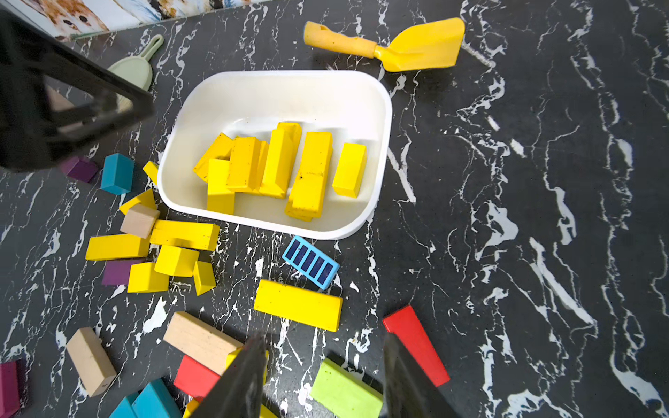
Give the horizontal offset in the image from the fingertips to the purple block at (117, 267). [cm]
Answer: left 27.0
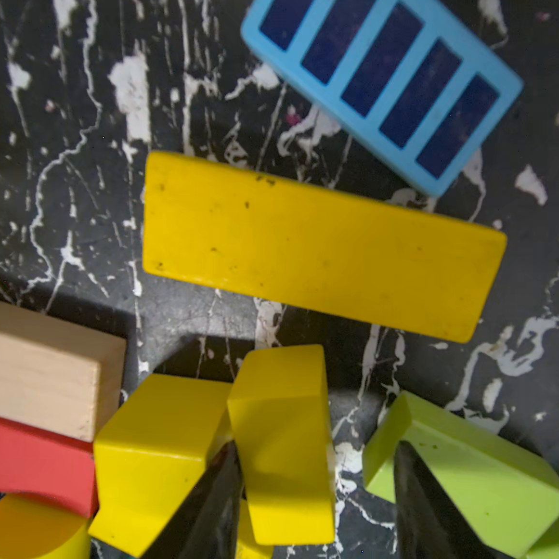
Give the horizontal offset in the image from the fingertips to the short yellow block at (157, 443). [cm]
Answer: left 4.3
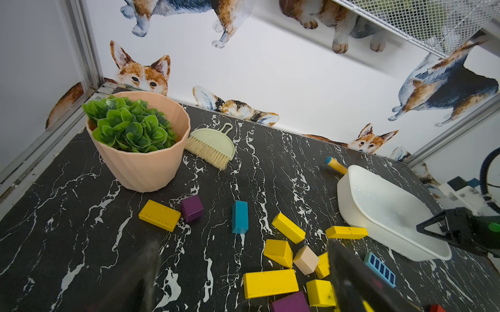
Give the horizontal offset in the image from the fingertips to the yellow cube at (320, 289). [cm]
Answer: right 12.2
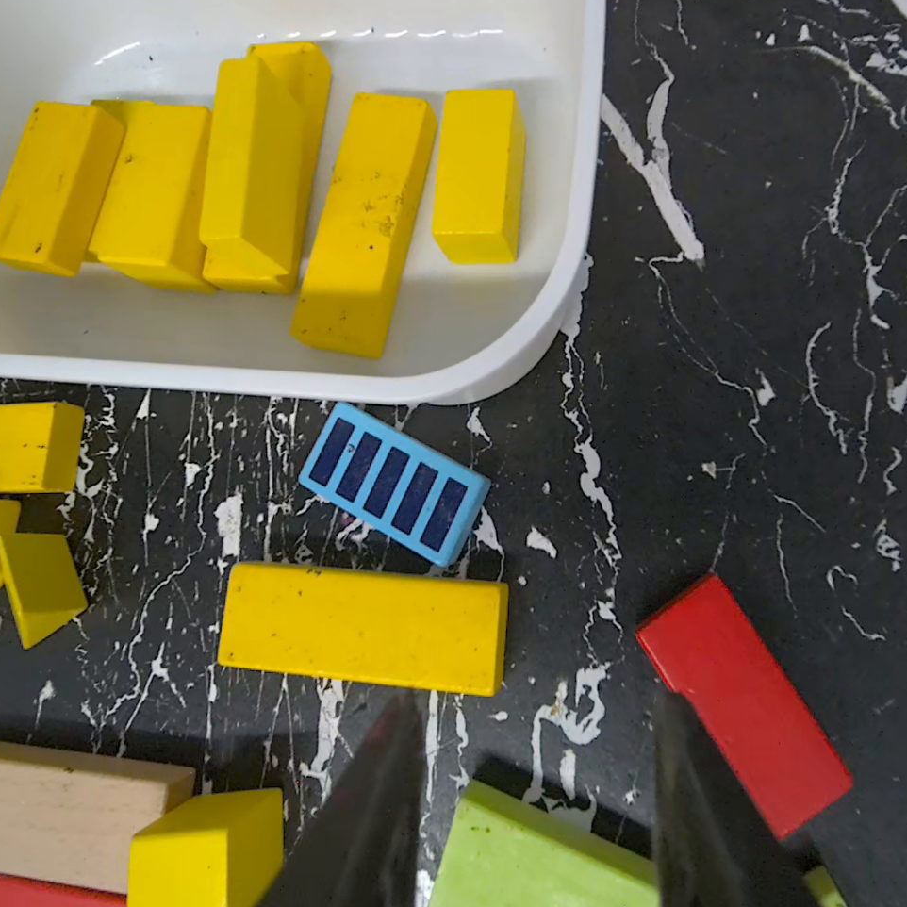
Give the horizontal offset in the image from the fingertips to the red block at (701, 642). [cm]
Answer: right 4.6
